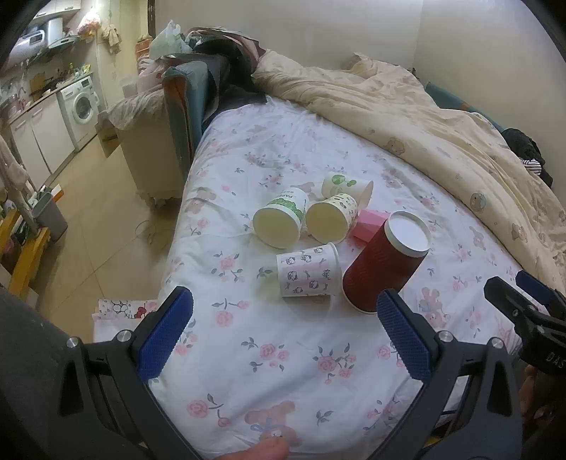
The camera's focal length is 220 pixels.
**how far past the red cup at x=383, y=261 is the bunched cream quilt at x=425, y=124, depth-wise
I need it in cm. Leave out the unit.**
45.7

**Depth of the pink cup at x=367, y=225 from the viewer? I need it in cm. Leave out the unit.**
33.0

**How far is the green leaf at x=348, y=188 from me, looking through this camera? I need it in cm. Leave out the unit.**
36.3

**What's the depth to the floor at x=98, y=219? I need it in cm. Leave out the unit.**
93.8

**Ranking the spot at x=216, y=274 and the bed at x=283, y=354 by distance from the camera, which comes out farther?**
spot at x=216, y=274

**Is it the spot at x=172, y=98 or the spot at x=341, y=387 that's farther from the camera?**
spot at x=172, y=98

